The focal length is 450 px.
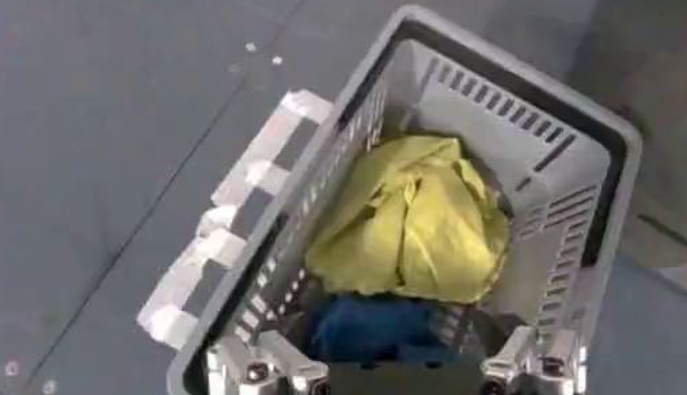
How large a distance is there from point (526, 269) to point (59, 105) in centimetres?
67.4

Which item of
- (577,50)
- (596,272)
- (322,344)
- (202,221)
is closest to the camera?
(596,272)

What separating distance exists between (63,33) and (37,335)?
0.437 m

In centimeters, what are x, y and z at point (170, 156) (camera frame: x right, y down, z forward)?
(-24.2, -5.6, 65.0)

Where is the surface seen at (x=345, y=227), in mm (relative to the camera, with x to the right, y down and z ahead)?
(3, 36, 531)

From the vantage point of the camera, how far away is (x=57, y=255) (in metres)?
0.585

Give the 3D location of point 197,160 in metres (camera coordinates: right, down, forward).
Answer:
(-0.205, -0.051, 0.653)

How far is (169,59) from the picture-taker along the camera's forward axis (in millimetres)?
710

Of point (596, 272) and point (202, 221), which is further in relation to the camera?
point (202, 221)

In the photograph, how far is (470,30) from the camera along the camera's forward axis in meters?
0.817

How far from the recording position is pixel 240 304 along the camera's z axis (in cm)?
38.0

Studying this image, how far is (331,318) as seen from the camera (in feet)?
1.618

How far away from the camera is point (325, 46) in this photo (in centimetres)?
76.0

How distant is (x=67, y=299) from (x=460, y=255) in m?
0.484

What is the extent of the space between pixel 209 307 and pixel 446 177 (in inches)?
12.60

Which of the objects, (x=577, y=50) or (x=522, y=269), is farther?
(x=577, y=50)

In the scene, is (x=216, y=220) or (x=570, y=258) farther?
(x=216, y=220)

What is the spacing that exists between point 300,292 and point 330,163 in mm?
189

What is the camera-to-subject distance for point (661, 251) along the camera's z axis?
61.3 centimetres

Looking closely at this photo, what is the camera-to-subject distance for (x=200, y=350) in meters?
0.341

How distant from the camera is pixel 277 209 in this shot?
37.7 cm

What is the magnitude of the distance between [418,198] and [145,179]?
14.80 inches

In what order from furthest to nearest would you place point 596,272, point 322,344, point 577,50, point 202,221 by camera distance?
point 577,50, point 202,221, point 322,344, point 596,272
